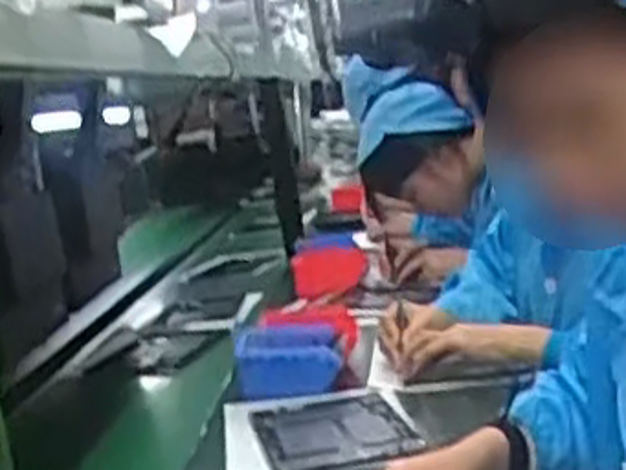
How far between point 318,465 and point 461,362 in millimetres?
257

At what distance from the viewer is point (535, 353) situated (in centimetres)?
132.9

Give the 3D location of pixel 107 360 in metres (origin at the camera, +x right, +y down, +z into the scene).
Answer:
(-0.302, 0.185, 1.741)

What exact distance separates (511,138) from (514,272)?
2.721ft

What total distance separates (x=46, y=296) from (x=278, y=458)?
0.698m

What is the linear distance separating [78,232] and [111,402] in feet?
0.969

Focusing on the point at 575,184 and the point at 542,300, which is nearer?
the point at 575,184

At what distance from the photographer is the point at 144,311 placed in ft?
7.778

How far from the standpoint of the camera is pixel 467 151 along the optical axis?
179.0cm

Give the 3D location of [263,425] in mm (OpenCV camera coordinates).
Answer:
(-53, 204, 1270)

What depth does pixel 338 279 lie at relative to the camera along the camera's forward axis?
195.0cm

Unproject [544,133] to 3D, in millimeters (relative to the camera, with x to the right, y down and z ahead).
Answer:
(138, -61, 706)

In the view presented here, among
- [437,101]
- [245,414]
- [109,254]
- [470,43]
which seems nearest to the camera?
[470,43]

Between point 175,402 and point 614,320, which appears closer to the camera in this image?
point 614,320

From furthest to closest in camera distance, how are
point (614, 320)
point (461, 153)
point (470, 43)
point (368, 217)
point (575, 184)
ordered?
point (368, 217)
point (461, 153)
point (614, 320)
point (575, 184)
point (470, 43)

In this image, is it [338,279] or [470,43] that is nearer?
[470,43]

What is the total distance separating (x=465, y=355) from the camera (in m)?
1.322

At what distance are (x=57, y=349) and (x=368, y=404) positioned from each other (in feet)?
2.054

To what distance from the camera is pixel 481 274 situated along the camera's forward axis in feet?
5.049

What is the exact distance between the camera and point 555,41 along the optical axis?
0.634 metres

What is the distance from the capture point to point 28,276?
70.32 inches

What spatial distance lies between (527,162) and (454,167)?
43.62 inches

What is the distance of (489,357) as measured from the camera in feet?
4.357
